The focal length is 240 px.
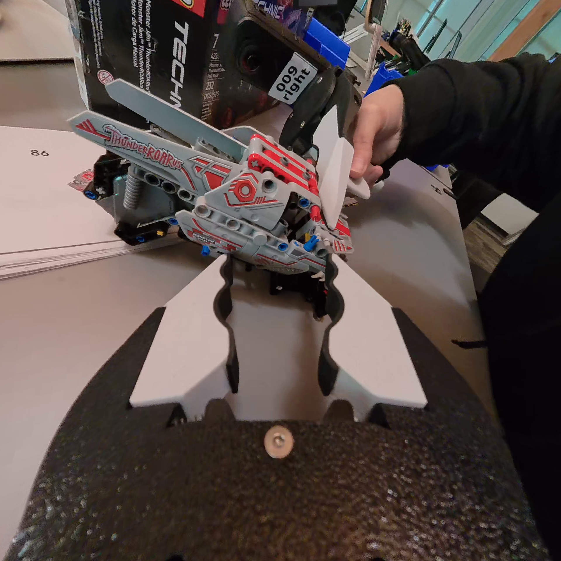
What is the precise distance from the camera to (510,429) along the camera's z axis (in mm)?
223

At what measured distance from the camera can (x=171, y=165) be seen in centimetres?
11.7

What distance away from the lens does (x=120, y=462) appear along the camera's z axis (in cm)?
5.0

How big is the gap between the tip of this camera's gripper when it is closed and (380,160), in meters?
0.196

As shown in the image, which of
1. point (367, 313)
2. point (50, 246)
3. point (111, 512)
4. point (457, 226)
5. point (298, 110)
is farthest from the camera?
point (457, 226)

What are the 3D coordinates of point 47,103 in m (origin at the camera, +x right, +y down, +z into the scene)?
(-0.204, -0.154, 0.205)

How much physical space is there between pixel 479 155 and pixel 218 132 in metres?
0.346

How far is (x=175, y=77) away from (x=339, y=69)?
0.476ft

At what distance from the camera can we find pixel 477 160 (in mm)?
308

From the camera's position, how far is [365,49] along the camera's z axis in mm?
3138

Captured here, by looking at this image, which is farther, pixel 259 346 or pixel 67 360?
pixel 259 346

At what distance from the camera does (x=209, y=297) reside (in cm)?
9.8

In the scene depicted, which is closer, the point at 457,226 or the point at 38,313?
the point at 38,313

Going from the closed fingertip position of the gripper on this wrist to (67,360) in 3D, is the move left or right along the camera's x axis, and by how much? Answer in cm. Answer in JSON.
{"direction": "left", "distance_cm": 11.0}

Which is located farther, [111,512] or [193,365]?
[193,365]

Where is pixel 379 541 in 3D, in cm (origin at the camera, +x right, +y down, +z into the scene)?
(1.6, 4.2, 3.8)

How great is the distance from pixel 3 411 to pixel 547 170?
0.516 m

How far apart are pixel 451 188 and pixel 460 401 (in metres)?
0.775

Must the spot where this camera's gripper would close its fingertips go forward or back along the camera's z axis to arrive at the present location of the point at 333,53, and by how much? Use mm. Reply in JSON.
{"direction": "forward", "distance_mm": 365}

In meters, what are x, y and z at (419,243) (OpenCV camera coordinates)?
(0.220, -0.059, 0.373)

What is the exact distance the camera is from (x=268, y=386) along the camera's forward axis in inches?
6.19

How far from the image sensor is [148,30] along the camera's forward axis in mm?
183

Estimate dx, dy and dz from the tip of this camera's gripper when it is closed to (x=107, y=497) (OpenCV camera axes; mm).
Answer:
(-31, 54, -110)

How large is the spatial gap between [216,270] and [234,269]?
0.082 m

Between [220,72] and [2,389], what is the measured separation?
0.951 feet

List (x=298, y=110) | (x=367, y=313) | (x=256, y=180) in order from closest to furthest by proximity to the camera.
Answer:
1. (x=367, y=313)
2. (x=256, y=180)
3. (x=298, y=110)

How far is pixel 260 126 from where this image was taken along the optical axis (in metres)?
0.355
